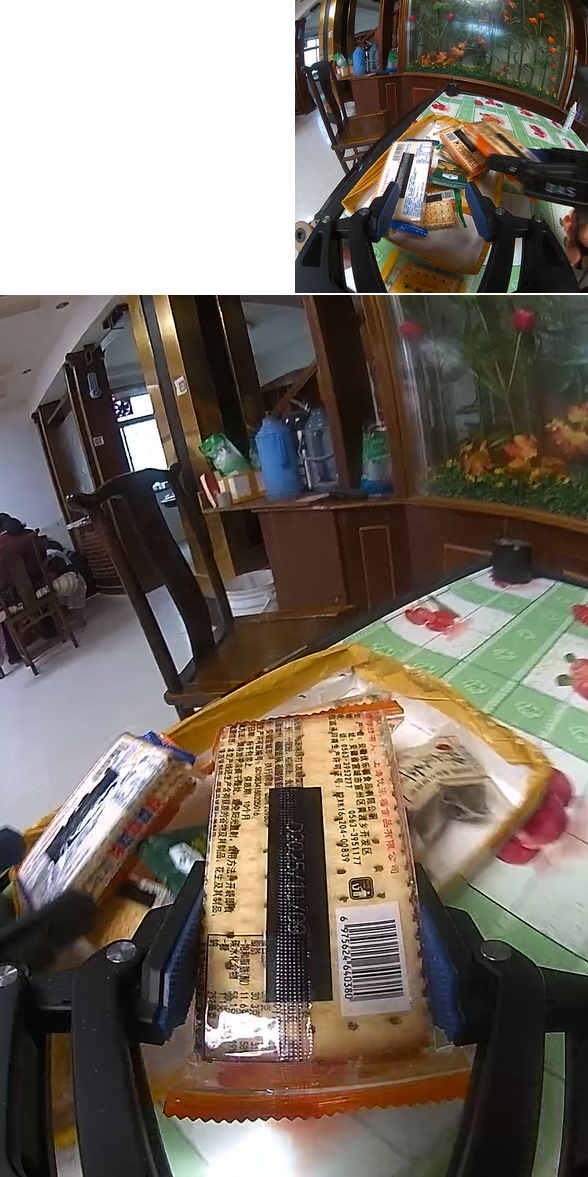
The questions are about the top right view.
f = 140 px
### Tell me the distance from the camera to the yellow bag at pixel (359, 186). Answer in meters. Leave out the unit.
0.157

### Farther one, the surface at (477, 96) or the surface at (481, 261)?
surface at (477, 96)

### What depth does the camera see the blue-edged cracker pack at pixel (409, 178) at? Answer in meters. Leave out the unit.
0.142

